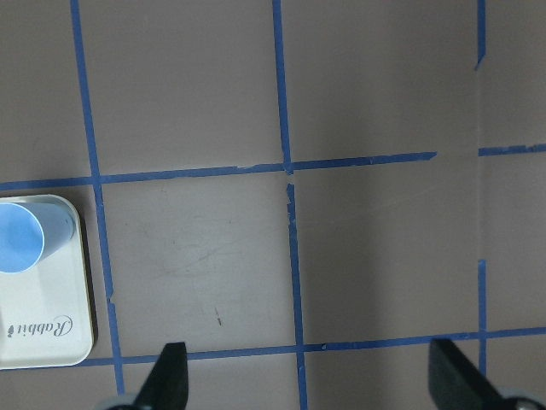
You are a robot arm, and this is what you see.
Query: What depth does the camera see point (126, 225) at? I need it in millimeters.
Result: 502mm
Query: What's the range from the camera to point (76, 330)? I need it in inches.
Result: 20.3in
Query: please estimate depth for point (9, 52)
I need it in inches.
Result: 18.7in
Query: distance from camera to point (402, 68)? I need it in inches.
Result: 18.9in
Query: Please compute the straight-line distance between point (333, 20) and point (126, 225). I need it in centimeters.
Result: 35.9cm
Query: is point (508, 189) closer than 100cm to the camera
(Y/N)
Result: Y
